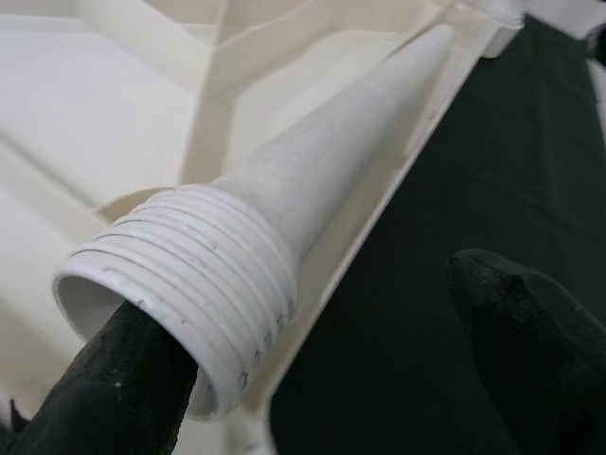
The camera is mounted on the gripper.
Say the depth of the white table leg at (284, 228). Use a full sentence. The distance between the lens and the white table leg at (284, 228) is 8.7 centimetres.
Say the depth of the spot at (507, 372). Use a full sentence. The distance between the lens and the spot at (507, 372) is 7.4 centimetres.
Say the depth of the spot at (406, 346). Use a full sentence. The distance between the lens and the spot at (406, 346) is 18.5 centimetres.
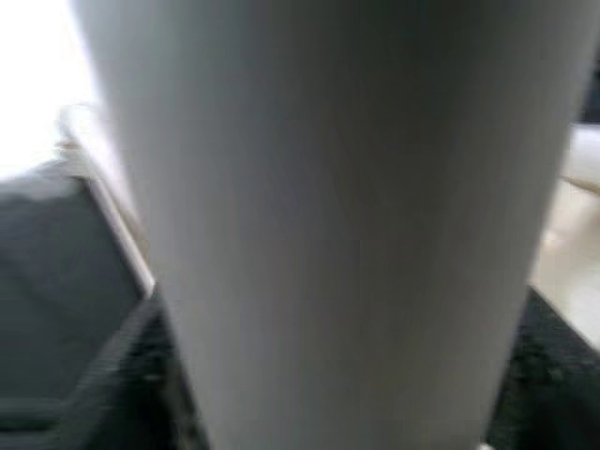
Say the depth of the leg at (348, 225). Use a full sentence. The distance between the lens and the leg at (348, 225) is 4.6 centimetres.
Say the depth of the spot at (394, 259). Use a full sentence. The distance between the lens and the spot at (394, 259) is 4.9 centimetres.
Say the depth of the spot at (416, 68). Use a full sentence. The distance between the lens and the spot at (416, 68) is 4.0 centimetres.
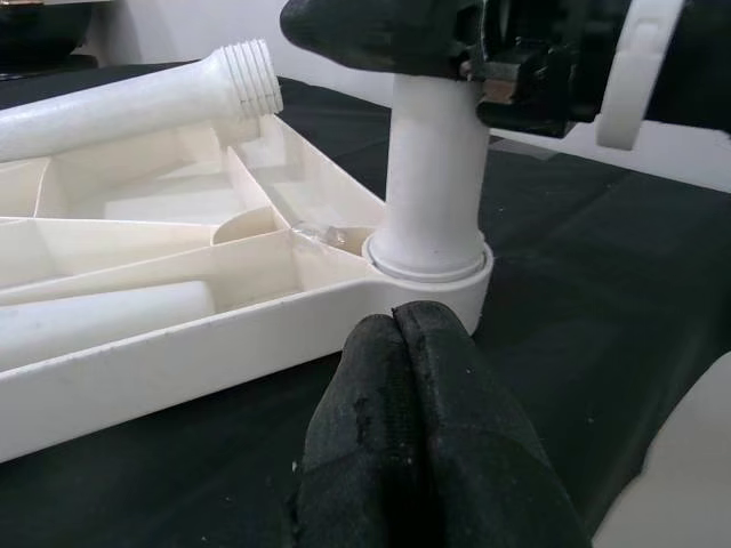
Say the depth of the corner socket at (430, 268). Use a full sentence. The distance between the lens and the corner socket at (430, 268) is 20.3 centimetres.
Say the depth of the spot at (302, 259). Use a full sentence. The distance between the lens and the spot at (302, 259) is 23.8 centimetres.
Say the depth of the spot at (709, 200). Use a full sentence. The distance between the lens and the spot at (709, 200) is 37.7 centimetres.
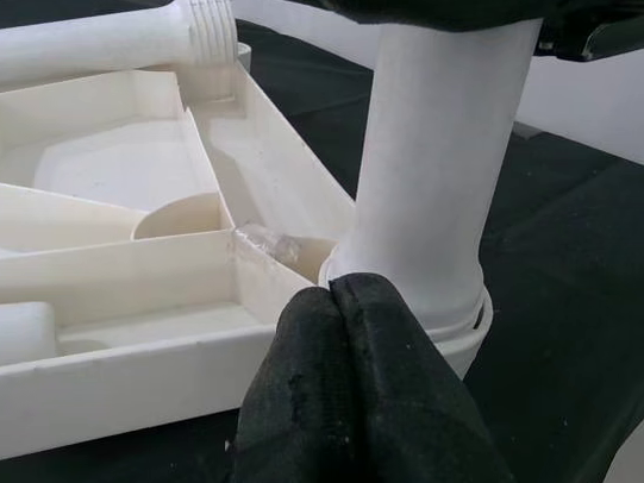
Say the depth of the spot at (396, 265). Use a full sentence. The distance between the lens and the spot at (396, 265) is 14.1 centimetres.
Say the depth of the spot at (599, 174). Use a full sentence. The distance between the lens and the spot at (599, 174) is 35.5 centimetres.
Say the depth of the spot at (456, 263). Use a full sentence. The distance between the lens and the spot at (456, 263) is 14.3 centimetres.
